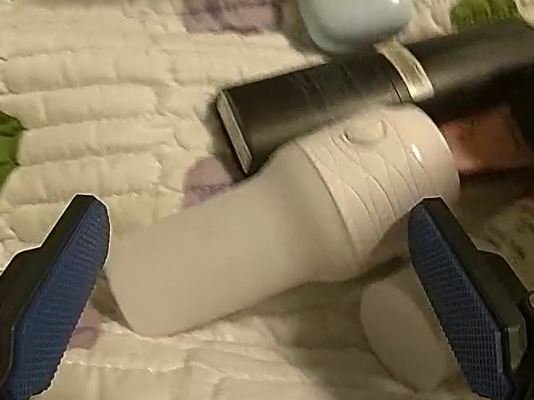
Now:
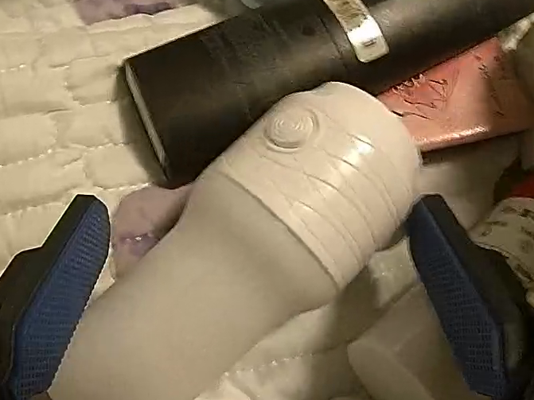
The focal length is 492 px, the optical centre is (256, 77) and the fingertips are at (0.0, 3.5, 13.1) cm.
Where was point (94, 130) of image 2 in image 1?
[186, 106]
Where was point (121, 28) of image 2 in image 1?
[218, 40]
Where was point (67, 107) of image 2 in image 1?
[168, 85]
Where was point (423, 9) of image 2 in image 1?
[461, 62]
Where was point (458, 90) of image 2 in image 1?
[485, 131]
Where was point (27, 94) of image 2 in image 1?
[137, 70]
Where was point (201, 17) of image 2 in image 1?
[283, 44]
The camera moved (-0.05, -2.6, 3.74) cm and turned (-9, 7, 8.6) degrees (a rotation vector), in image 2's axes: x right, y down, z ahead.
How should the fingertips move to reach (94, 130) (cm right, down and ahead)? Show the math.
In image 1: (186, 106)
Lens distortion: small
With the camera's turn undone = (186, 106) rotated by (9, -7, -8.6) degrees = (123, 44)
Shift in y = 44 - 130 = -86 px
Pixels from centre = 44 - 77 = -33 px
Depth = (focal length * move down - pixels from centre * move ahead) / shift = (492 * (-2.6) - (-33) * 3.74) / (-86) = (-1279.2 - (-123.42)) / (-86) = -1155.78 / (-86) = 13.4 cm
Right of the camera: about -4.6 cm
Down from the camera: about 1.5 cm
Offset = (right, down, depth) - fingertips = (-4.6, 1.5, 13.4) - (0.0, 3.5, 13.1) = (-4.6, -2.0, 0.3) cm
If I closed now, would that point be between the fingertips? maybe
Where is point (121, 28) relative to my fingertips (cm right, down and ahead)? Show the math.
In image 1: (218, 40)
Lens distortion: small
With the camera's turn undone = (218, 40) rotated by (9, -7, -8.6) degrees = (144, -29)
Shift in y = -29 - 28 = -57 px
Pixels from centre = -29 - 77 = -106 px
Depth = (focal length * move down - pixels from centre * move ahead) / shift = (492 * (-2.6) - (-106) * 3.74) / (-57) = (-1279.2 - (-396.44)) / (-57) = -882.76 / (-57) = 15.5 cm
Right of the camera: about -4.4 cm
Down from the camera: about -1.6 cm
Offset = (right, down, depth) - fingertips = (-4.4, -1.6, 15.5) - (0.0, 3.5, 13.1) = (-4.4, -5.1, 2.4) cm
If I closed now, would that point be between the fingertips? no
